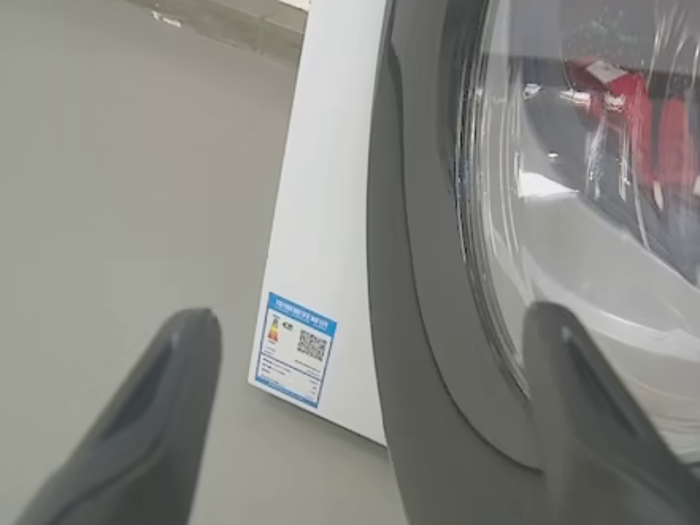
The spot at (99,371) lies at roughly 69.6 cm from the camera.
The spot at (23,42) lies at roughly 112.9 cm from the camera.
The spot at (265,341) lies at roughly 67.5 cm from the camera.
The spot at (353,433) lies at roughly 71.9 cm from the camera.
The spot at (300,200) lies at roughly 59.4 cm from the camera.
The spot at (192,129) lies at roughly 105.6 cm from the camera.
